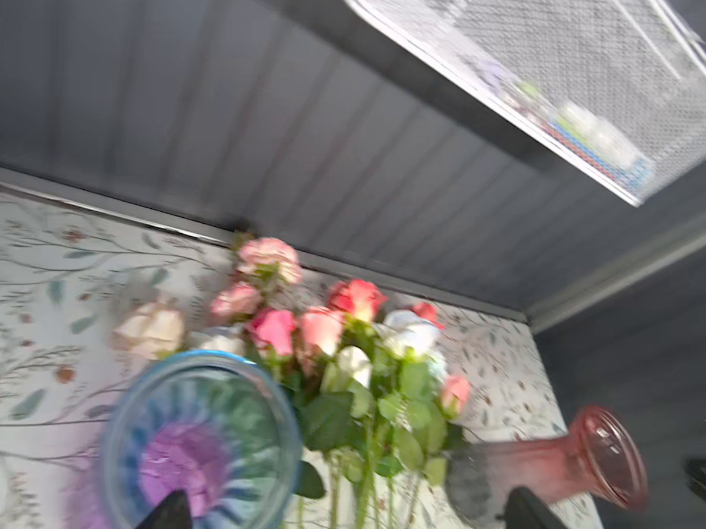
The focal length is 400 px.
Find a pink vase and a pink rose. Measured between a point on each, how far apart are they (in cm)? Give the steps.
Pink vase: at (587, 462), depth ≈ 43.7 cm
Pink rose: at (356, 295), depth ≈ 51.7 cm
Offset across the image ≈ 30.1 cm
Depth offset = 51.7 − 43.7 = 8.0 cm
Straight-line distance = √(offset across the image² + depth offset²) = √(30.1² + 8.0²) = 31.1 cm
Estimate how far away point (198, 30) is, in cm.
36.4
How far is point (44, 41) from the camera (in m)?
0.36
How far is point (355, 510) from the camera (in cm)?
46.9
